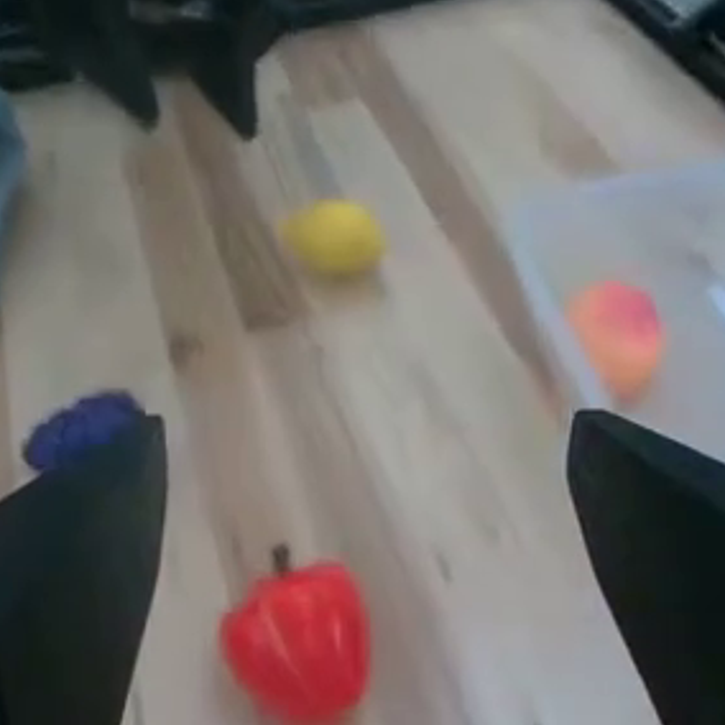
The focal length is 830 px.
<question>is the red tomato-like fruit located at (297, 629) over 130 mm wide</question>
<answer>no</answer>
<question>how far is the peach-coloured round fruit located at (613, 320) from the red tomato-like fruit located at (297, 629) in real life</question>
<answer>around 212 mm</answer>
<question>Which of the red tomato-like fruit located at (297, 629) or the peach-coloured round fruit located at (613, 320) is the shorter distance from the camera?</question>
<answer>the red tomato-like fruit</answer>
